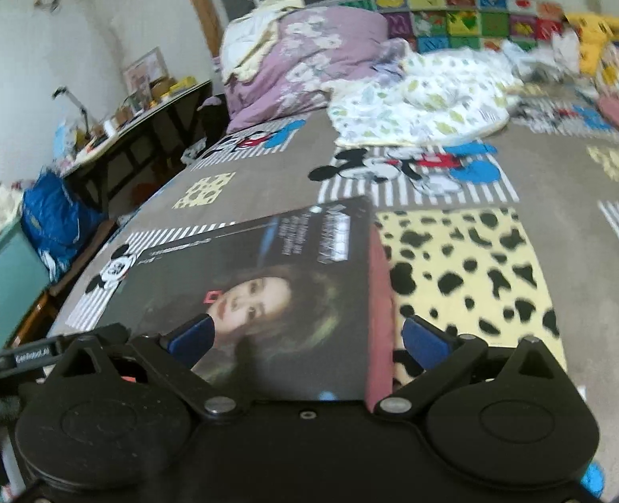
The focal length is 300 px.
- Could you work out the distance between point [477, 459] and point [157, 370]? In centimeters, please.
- I get 7.3 centimeters.
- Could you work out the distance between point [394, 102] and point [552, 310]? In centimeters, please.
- I get 68.6 centimeters.
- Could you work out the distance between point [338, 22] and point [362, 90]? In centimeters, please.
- I get 41.2 centimeters.
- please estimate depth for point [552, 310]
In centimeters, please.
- Depth: 23.8 centimeters.
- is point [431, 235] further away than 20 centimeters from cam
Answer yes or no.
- Yes.
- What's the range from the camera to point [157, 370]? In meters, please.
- Point [157, 370] sits about 0.064 meters away.
